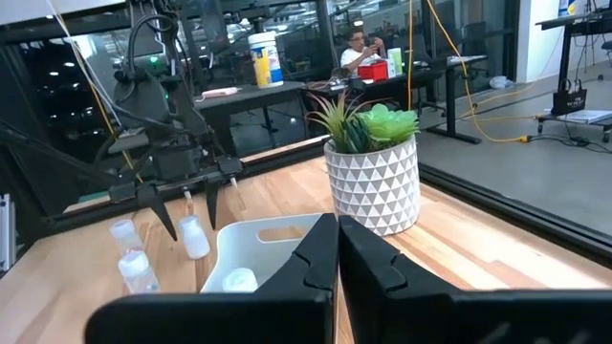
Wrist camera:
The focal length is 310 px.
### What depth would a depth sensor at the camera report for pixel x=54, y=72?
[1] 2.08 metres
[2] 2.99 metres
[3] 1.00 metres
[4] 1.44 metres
2

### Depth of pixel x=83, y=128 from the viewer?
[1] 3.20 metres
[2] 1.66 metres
1

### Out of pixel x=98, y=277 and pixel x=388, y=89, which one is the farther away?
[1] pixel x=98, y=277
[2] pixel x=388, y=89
2

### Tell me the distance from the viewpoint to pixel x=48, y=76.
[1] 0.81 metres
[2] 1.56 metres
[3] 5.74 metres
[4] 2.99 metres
4

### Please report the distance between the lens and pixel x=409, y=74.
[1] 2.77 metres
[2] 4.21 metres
1

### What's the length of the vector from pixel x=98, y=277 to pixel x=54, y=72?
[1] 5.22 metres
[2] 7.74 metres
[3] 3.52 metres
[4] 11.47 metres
3

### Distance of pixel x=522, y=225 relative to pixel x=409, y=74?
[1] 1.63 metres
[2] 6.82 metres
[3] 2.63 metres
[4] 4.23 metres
3

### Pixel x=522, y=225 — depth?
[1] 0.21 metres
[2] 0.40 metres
2

